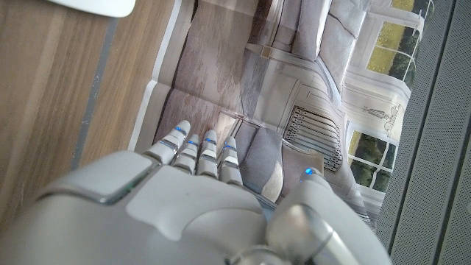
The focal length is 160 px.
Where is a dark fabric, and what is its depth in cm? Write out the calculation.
Pixel: (263, 155)
Endpoints: (248, 152), (274, 166)
Size in the image = √((274 - 248)² + (166 - 152)²) = 30 px
Actual size ≈ 8.8 cm
Depth = focal length × actual size / size in the image = 160 × 8.8 / 30 = 46.9 cm
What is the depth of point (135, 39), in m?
0.31
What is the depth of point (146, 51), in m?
0.37
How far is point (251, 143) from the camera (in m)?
0.47
